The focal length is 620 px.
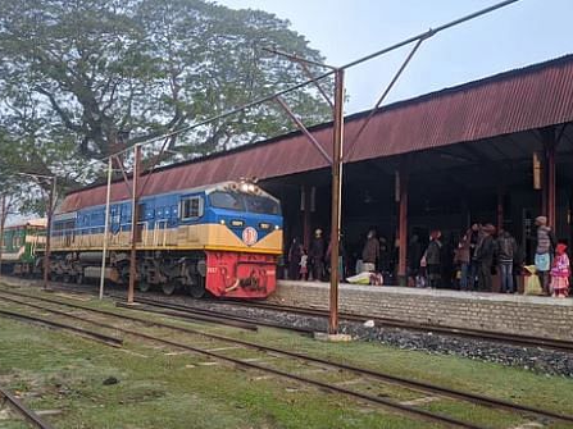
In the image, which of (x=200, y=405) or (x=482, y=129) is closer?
(x=200, y=405)

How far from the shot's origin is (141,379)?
717cm

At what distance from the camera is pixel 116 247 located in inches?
876

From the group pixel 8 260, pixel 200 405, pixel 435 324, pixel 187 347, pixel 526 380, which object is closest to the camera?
pixel 200 405

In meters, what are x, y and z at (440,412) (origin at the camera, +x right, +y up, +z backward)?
(1.43, -1.85, -5.90)

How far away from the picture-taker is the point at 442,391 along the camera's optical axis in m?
6.67

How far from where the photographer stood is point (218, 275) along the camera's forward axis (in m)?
17.0

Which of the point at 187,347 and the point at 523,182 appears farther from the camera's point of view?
the point at 523,182

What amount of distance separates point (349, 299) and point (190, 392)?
10.3 metres

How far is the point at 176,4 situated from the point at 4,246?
19677 millimetres

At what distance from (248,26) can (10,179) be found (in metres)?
20.3

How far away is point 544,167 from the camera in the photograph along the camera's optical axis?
14.4 metres

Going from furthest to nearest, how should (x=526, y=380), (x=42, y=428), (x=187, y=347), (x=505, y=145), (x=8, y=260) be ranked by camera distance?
1. (x=8, y=260)
2. (x=505, y=145)
3. (x=187, y=347)
4. (x=526, y=380)
5. (x=42, y=428)

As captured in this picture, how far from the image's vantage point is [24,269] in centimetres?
3474

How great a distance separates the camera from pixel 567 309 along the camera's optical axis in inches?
452

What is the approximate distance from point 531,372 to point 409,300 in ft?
20.2

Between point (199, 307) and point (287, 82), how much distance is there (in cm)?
2851

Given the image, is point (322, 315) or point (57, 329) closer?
point (57, 329)

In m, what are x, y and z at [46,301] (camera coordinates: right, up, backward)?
(-7.00, -2.55, -17.85)

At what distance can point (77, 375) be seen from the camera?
731 centimetres

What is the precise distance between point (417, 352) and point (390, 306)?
5284 mm

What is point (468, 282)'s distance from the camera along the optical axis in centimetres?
1594

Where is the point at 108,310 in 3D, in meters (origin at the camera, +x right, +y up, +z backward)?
(-4.48, -2.42, -15.44)
